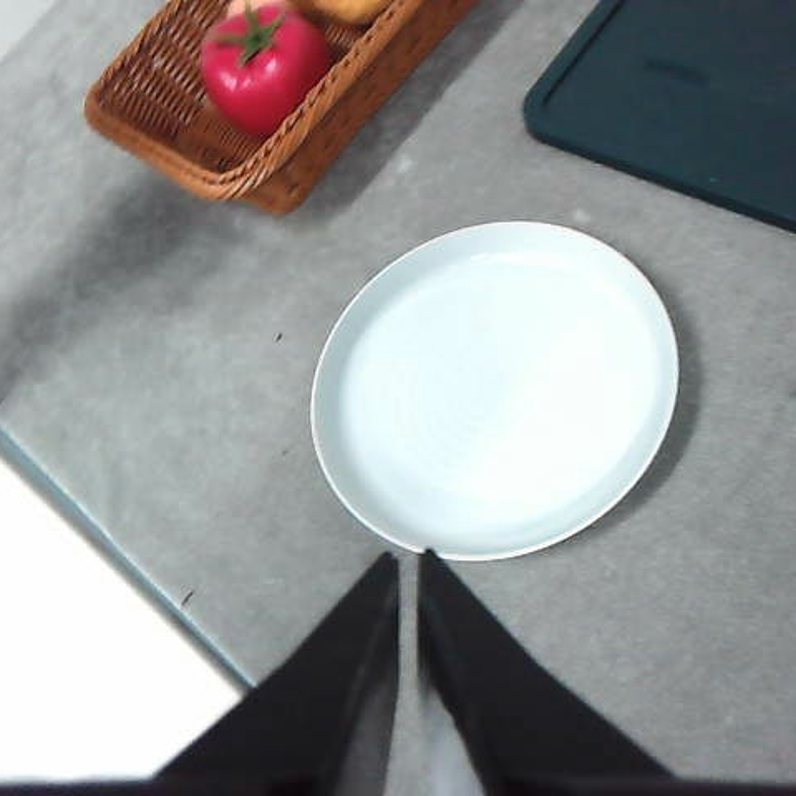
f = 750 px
Seen from the hand camera, aiming at the tomato at pixel (x=264, y=57) calls for a shift up.
The white plate at pixel (x=496, y=380) is located 265 mm from the end effector's fingertips.
Compared with the jaws, the tomato at pixel (x=264, y=57) is off to the left.
The remaining forward travel before the fingers are even with the tomato at pixel (x=264, y=57) is 412 mm.
